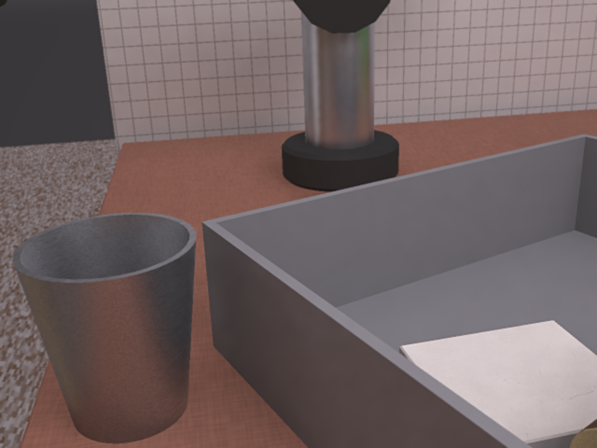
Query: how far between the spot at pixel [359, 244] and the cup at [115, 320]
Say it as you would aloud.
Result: eighteen centimetres
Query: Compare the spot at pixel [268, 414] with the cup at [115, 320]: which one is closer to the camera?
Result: the cup at [115, 320]
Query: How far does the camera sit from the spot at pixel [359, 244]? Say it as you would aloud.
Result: forty-one centimetres
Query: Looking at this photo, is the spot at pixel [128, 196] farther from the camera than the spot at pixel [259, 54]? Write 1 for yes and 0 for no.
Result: 0
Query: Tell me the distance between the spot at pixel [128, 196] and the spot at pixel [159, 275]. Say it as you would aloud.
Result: thirty-eight centimetres
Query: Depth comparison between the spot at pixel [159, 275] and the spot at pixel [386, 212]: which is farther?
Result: the spot at pixel [386, 212]
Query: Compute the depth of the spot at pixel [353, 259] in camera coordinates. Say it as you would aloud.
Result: forty-one centimetres
